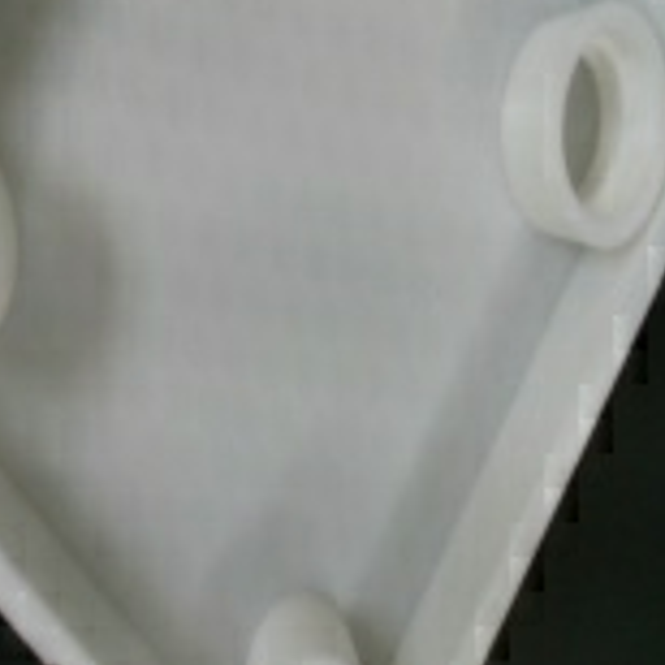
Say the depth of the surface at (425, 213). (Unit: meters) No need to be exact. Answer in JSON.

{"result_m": 0.19}

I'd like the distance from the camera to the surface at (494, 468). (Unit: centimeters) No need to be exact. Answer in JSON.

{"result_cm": 20}

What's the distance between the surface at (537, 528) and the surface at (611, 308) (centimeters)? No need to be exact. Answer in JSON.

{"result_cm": 4}

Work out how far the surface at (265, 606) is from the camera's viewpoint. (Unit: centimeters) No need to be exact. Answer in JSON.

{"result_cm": 19}

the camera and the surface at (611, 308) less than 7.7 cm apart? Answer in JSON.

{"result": false}

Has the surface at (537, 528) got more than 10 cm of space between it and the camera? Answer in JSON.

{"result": true}

